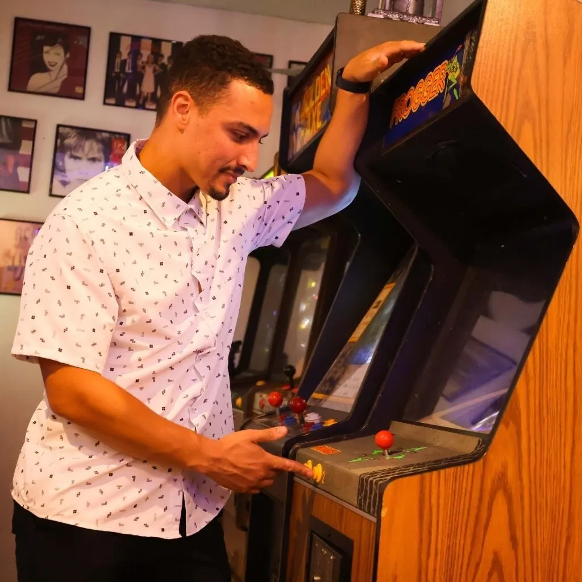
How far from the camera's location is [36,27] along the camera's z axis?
10.8 ft

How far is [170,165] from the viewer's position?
4.66ft

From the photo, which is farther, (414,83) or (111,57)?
(111,57)

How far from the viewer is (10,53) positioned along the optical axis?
3262 mm

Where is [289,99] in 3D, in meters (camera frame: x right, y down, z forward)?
(-0.01, -0.60, 2.11)

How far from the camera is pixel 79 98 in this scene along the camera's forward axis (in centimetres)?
330

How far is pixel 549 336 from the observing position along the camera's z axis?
1.10 meters

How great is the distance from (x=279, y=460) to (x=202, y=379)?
0.76 ft

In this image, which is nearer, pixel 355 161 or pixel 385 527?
pixel 385 527

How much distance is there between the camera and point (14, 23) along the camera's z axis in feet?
10.7

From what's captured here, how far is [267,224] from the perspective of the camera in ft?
5.26

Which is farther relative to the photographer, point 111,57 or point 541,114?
point 111,57

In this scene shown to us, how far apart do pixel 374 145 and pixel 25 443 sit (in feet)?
3.16

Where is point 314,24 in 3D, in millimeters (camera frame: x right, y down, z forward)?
(120, -1358, 3424)

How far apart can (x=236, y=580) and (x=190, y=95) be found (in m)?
1.42

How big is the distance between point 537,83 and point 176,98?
730 mm

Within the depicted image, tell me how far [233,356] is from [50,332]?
199 centimetres

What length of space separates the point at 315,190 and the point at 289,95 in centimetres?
63

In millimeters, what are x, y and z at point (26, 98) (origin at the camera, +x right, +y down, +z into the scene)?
(-1284, -938, 3271)

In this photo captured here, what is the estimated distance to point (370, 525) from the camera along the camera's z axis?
1.06 m

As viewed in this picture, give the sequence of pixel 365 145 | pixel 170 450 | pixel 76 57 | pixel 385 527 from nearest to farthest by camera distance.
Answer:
1. pixel 385 527
2. pixel 170 450
3. pixel 365 145
4. pixel 76 57

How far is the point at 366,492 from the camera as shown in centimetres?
105

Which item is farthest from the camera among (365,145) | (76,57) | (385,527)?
(76,57)
